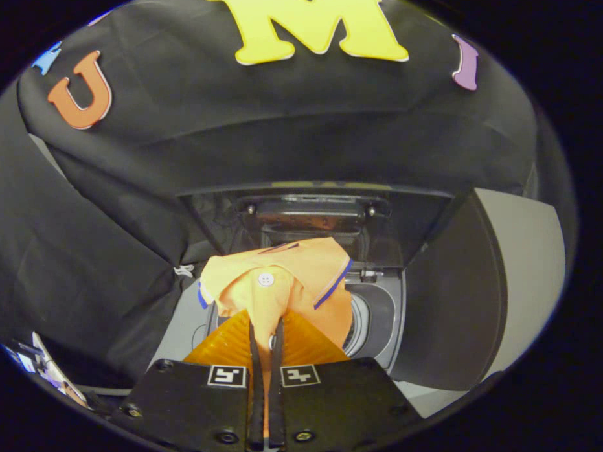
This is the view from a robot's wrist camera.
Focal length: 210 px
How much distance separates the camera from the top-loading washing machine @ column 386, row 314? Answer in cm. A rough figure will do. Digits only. 35
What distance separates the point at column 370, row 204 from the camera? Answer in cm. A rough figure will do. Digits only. 24
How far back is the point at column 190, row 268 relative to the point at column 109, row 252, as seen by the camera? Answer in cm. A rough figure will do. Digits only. 49
